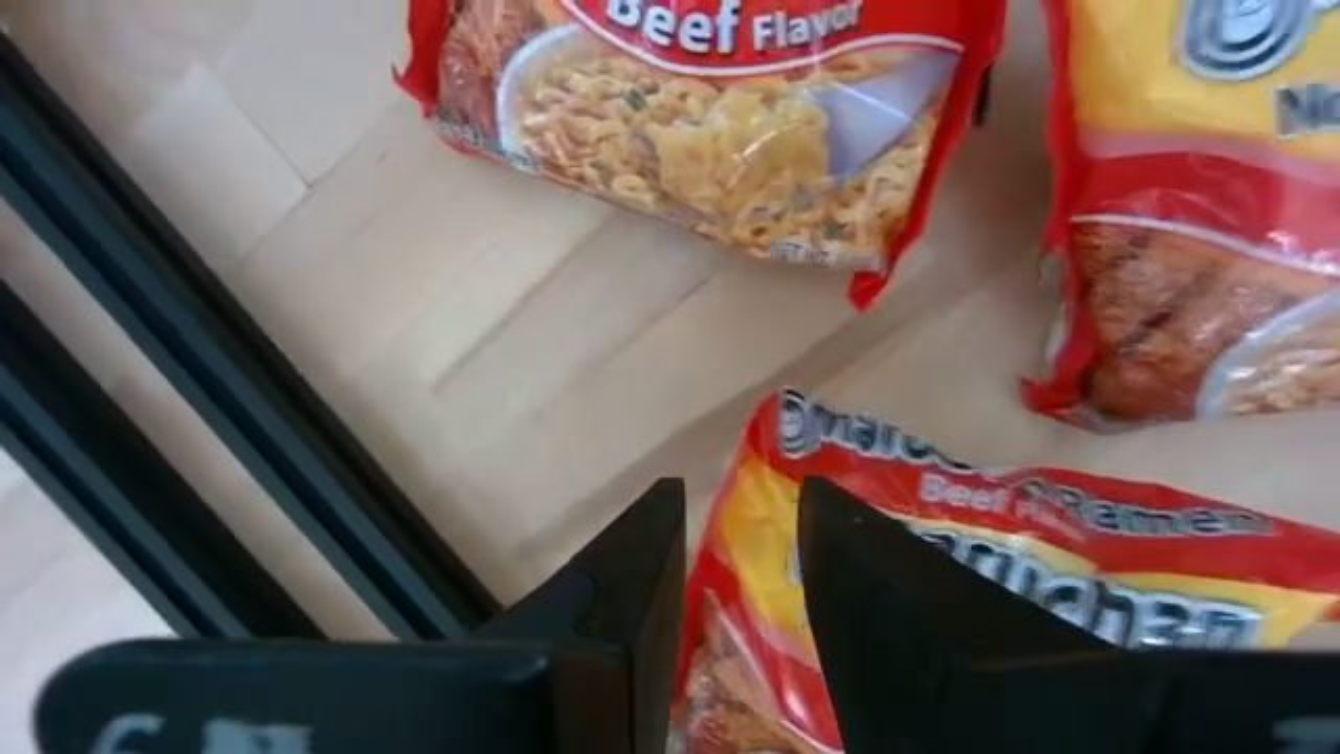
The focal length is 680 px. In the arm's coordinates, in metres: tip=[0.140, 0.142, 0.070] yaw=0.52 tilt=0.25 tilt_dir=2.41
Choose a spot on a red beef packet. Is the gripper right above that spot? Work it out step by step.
Red beef packet: at (1110, 556)
Going straight down, the gripper lands at: (737, 418)
Error right in the picture ~ 0.073 m
Error up in the picture ~ -0.016 m
Picture right, in the arm's axes = (cos(yaw), sin(yaw)) = (cos(0.52), sin(0.52)) = (0.868, 0.497)
Picture up, in the arm's axes = (-sin(yaw), cos(yaw)) = (-0.497, 0.868)
Move = error right * picture right + error up * picture up = 0.073 * (0.868, 0.497) + (-0.016) * (-0.497, 0.868) = (0.071, 0.022) m
New position = tip + move = (0.140, 0.142) + (0.071, 0.022) = (0.211, 0.164) m
Distance to move = sqrt(0.071**2 + 0.022**2) = 0.074 m
Lined up (within 0.02 m)? 0.074 >= 0.02, so no
